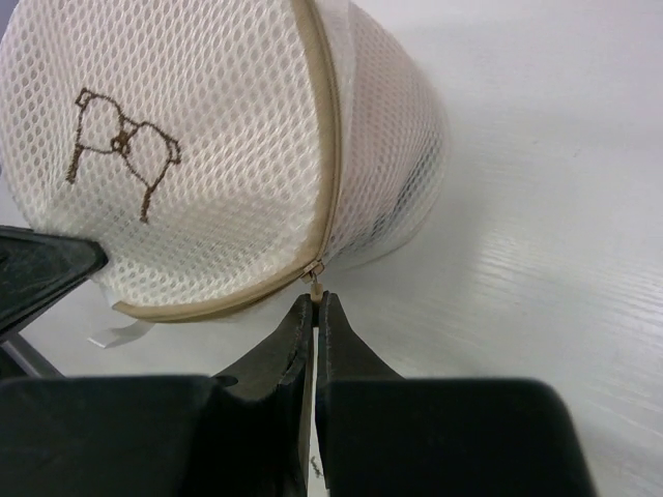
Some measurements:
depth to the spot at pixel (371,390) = 1.3 in
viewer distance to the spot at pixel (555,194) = 8.0 in
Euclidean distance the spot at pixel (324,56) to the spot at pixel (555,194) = 5.6 in
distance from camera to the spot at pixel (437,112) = 9.3 in
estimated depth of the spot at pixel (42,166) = 6.6 in
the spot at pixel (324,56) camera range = 4.9 in
